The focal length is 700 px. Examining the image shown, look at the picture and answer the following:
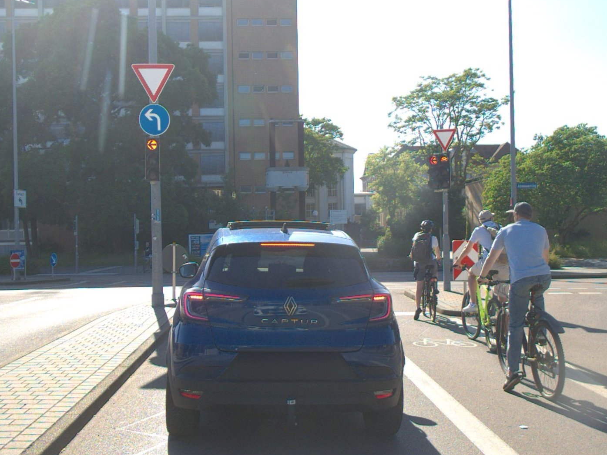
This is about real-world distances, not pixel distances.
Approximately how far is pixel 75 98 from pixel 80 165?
4640mm

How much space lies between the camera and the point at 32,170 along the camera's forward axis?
1869 inches

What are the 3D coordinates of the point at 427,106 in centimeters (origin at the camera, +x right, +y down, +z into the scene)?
(1303, -1208, 7409)

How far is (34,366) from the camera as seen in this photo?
730cm

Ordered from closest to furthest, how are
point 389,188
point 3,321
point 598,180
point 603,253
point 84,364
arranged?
point 84,364, point 3,321, point 598,180, point 603,253, point 389,188

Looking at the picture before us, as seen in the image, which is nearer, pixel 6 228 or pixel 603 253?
pixel 603 253

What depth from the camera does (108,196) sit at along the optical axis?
50.5 metres

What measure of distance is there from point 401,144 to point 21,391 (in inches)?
2589

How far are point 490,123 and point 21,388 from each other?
222ft

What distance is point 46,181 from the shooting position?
47855 millimetres

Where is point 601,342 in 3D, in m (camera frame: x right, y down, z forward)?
(4.24, 1.55, 10.13)

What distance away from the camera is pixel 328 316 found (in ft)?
16.1

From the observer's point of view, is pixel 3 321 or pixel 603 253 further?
pixel 603 253

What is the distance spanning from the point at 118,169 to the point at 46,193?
8231 millimetres

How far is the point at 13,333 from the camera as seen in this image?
11058 mm

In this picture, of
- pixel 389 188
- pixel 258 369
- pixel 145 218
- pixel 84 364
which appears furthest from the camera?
pixel 389 188

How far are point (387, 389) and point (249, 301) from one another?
45.6 inches

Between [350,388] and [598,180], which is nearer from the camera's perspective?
[350,388]

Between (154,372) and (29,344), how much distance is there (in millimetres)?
2926

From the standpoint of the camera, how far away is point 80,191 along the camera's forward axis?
1934 inches

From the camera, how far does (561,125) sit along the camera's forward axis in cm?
4756

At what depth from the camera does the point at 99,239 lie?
51114 millimetres

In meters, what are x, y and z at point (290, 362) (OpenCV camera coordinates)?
(-0.09, 0.89, 4.85)
